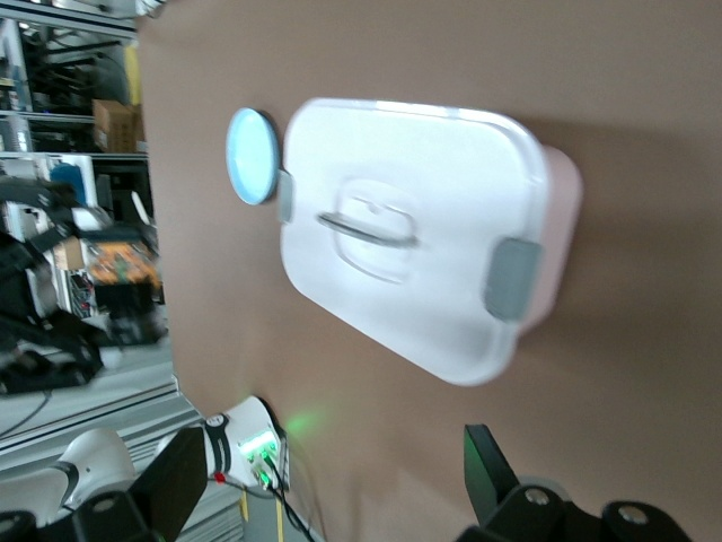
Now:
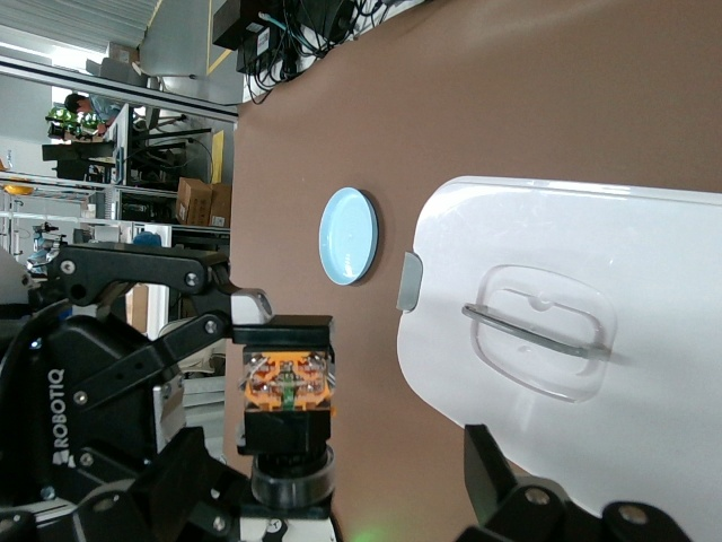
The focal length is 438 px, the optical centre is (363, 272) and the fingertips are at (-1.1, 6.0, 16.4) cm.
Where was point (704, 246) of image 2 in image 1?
[468, 154]
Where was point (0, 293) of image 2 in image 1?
out of view
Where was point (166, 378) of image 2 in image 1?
[37, 266]
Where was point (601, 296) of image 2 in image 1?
[413, 198]
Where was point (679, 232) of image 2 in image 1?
[454, 143]
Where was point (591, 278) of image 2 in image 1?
[405, 184]
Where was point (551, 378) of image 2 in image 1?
[385, 267]
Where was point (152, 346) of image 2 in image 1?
[23, 245]
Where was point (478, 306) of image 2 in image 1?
[334, 214]
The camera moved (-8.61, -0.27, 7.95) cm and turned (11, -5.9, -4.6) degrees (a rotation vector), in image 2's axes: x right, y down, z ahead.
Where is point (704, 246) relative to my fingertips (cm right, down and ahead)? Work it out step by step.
Match in image 1: (468, 154)
Lens distortion: small
With the camera's turn undone = (468, 154) rotated by (-11, 5.9, 4.6) degrees = (519, 249)
Shift in x = 519 - 704 = -185 px
Pixels from centre = 519 - 363 = 156 px
Depth = (focal length * move right - pixels from centre * move ahead) / shift = (438 * (-8.61) - 156 * 7.95) / (-185) = (-3771.18 - 1240.2) / (-185) = -5011.38 / (-185) = 27.1 cm
Right of the camera: about 21.4 cm
Down from the camera: about -1.6 cm
Offset = (right, down, depth) - fingertips = (21.4, -1.6, 27.1) - (-1.1, 6.0, 16.4) = (22.5, -7.6, 10.7) cm
Between the fingers? no
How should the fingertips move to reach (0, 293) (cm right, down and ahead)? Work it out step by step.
Match in image 1: out of view, so can't triangulate
Depth: about 21.0 cm
Right of the camera: about -17.6 cm
Down from the camera: about 1.0 cm
Offset = (right, down, depth) - fingertips = (-17.6, 1.0, 21.0) - (-1.1, 6.0, 16.4) = (-16.5, -5.0, 4.6) cm
Between the fingers? no
